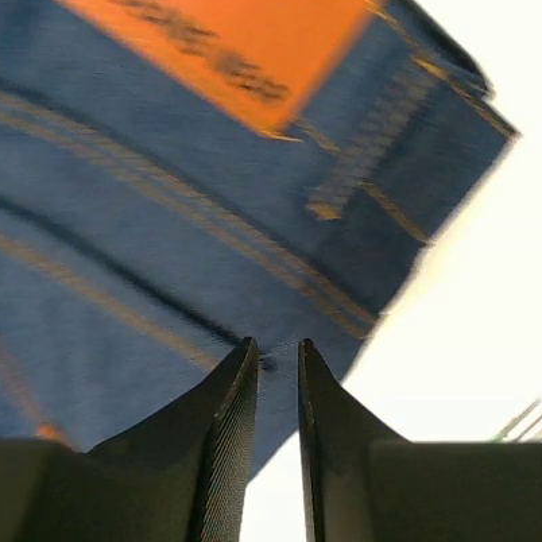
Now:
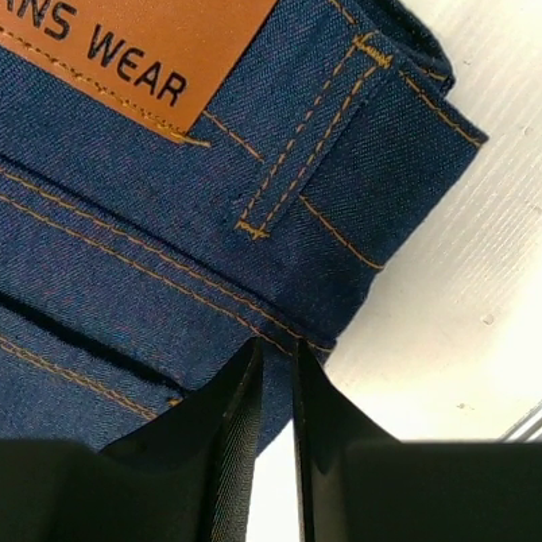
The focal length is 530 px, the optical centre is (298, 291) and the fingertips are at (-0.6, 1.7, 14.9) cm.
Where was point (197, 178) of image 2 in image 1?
[286, 168]
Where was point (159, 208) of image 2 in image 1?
[253, 191]
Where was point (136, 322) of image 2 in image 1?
[222, 289]
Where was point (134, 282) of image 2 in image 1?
[224, 254]
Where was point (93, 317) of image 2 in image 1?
[187, 283]
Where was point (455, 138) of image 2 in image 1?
[492, 132]
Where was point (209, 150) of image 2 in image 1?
[298, 145]
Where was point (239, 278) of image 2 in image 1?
[310, 253]
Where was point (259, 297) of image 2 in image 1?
[325, 270]
